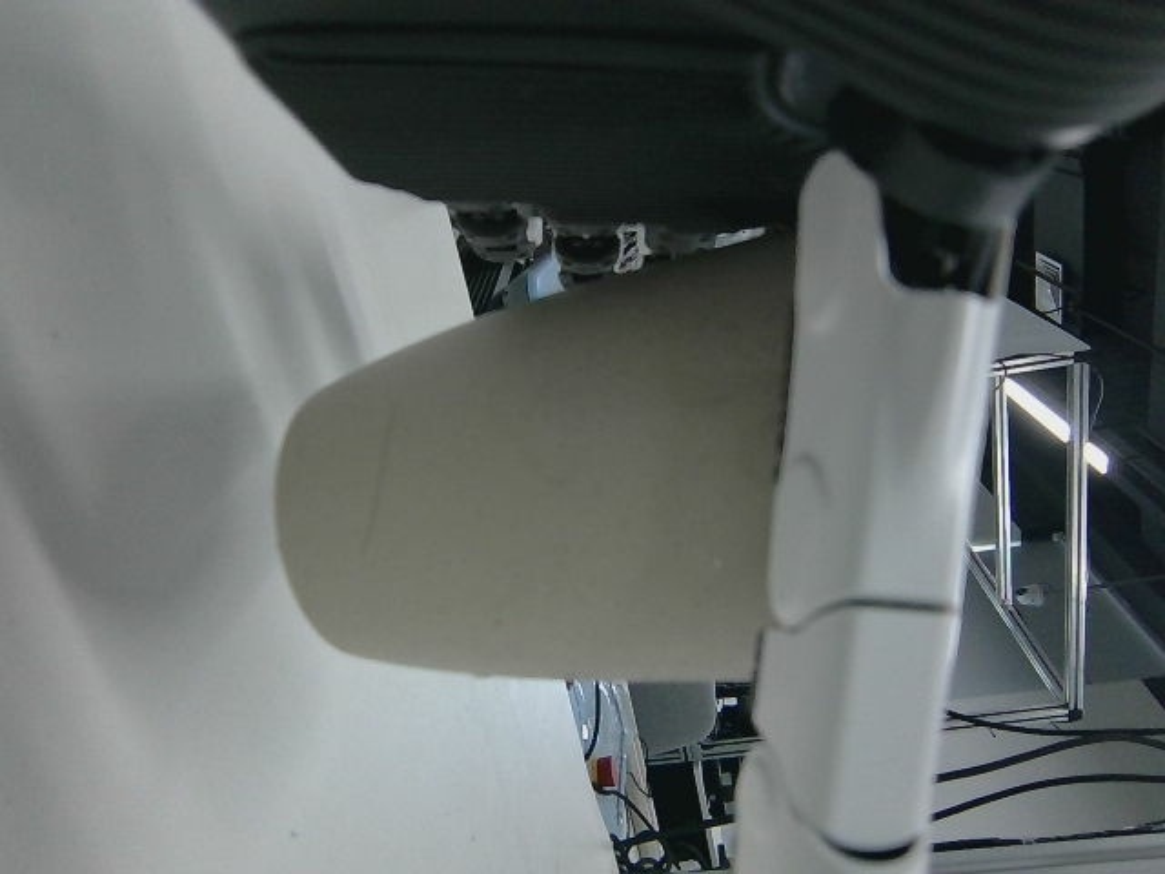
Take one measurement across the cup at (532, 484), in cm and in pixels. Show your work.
Real span ~ 5.7 cm
Opposite edges: (529, 676), (536, 302)
Span in the image = sqrt((536 - 529)**2 + (676 - 302)**2) = 374 px
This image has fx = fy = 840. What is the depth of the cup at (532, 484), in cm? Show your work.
Distance = focal length * real span / span in the image = 840 * 5.7 / 374 = 12.8 cm
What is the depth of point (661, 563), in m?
0.110
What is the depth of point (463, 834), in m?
0.325
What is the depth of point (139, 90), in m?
0.197
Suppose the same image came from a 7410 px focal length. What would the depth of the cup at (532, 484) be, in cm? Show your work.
Distance = focal length * real span / span in the image = 7410 * 5.7 / 374 = 112.9 cm
